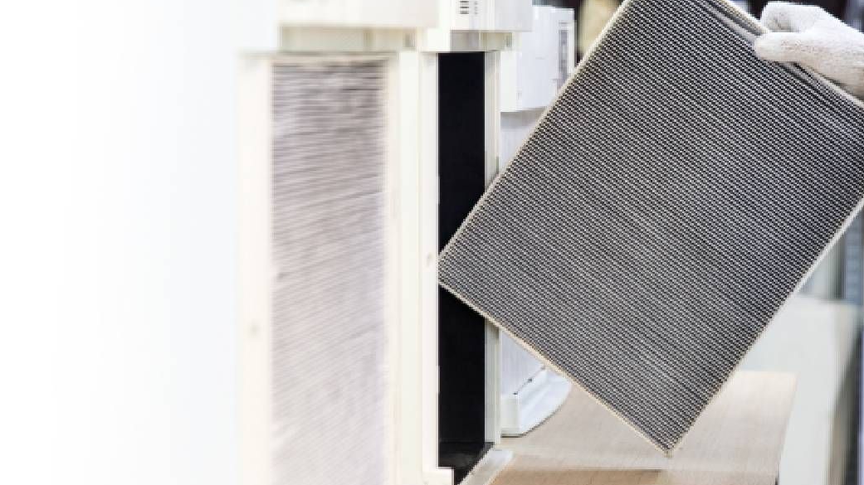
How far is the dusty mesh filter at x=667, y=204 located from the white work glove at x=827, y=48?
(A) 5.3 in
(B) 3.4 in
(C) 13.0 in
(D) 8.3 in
D

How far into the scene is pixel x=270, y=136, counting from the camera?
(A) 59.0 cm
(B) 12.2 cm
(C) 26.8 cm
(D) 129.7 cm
D

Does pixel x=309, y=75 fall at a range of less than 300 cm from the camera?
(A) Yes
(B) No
A

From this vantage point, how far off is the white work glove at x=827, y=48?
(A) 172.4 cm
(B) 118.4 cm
A

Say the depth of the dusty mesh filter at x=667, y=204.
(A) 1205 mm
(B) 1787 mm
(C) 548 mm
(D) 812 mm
B

